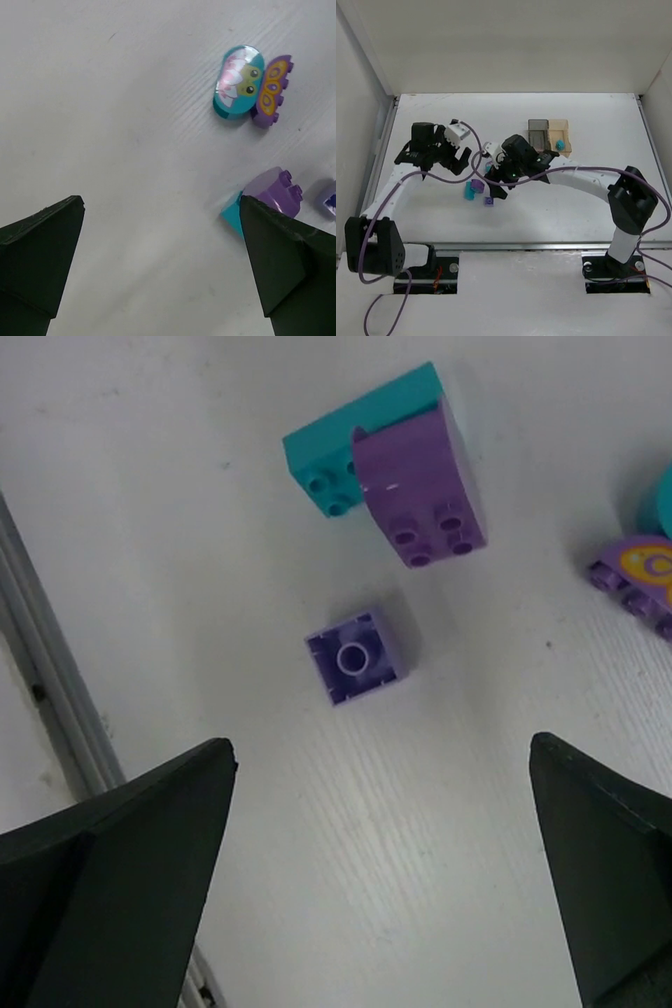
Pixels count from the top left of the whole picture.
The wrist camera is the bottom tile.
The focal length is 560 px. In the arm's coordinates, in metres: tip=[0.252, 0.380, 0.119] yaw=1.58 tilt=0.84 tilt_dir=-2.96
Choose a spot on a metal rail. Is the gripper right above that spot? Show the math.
Metal rail: pixel (7, 617)
Where the gripper would land: (428, 710)
Error right in the picture ≈ -0.220 m
Error up in the picture ≈ 0.045 m
Picture right, in the arm's axes = (cos(yaw), sin(yaw)) = (cos(1.58), sin(1.58)) = (-0.009, 1.000)
Picture up, in the arm's axes = (-sin(yaw), cos(yaw)) = (-1.000, -0.009)
Move = error right × picture right + error up × picture up = -0.220 × (-0.009, 1.000) + 0.045 × (-1.000, -0.009) = (-0.043, -0.220) m
New position = tip + move = (0.252, 0.380) + (-0.043, -0.220) = (0.209, 0.160) m
Length of the move = √((-0.043)² + (-0.220)²) = 0.224 m
Lined up (within 0.02 m)? 0.224 ≥ 0.02, so no
